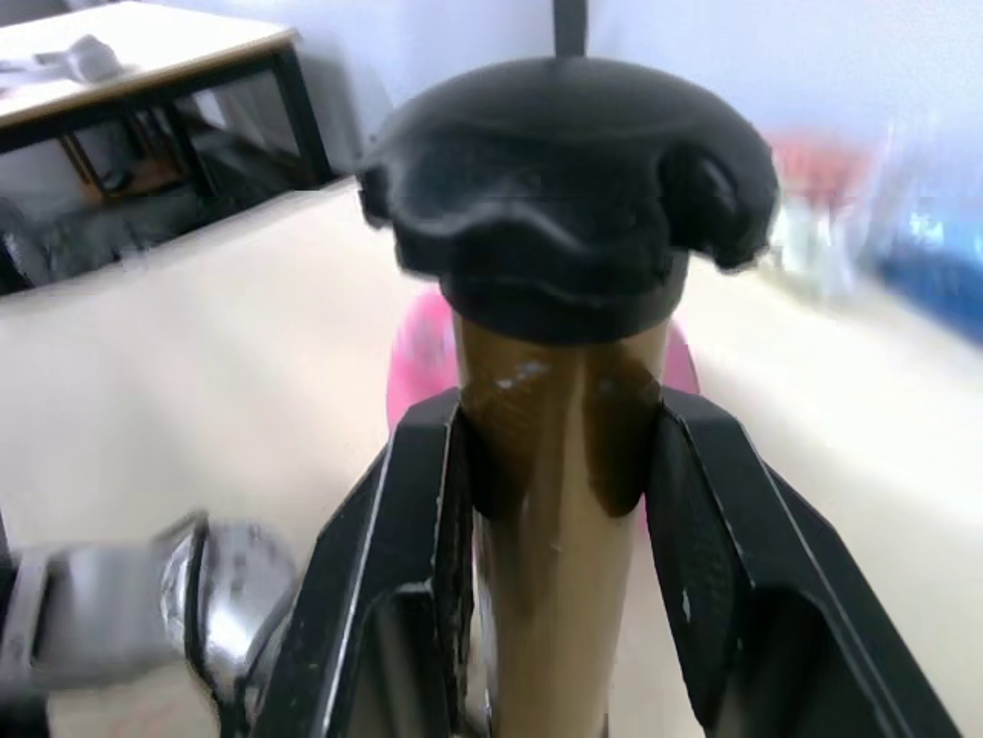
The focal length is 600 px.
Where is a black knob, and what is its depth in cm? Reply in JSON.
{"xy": [555, 188], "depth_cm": 5.8}
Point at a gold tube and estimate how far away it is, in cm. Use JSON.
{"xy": [561, 415], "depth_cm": 7.3}
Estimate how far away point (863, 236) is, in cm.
49.4
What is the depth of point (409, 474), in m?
0.067
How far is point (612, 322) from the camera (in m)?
0.065
